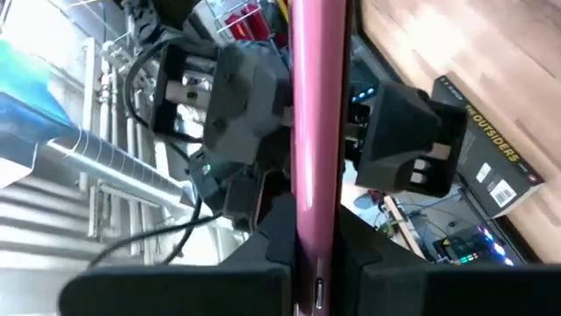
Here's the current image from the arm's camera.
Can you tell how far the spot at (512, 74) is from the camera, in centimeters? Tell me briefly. Measured from the camera, the spot at (512, 74) is 32.2 cm away.
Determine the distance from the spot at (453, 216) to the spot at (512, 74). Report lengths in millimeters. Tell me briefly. The 3D distance between the spot at (453, 216) and the spot at (512, 74) comes to 2977 mm.
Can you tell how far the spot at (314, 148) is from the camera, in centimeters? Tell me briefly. The depth of the spot at (314, 148) is 7.1 cm.
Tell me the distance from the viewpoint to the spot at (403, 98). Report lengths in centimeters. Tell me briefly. Relative to the camera, the spot at (403, 98) sits at a depth of 14.9 cm.
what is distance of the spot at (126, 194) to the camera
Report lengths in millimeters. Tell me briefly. The spot at (126, 194) lies at roughly 3272 mm from the camera.
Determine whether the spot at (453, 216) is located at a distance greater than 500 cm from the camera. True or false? False
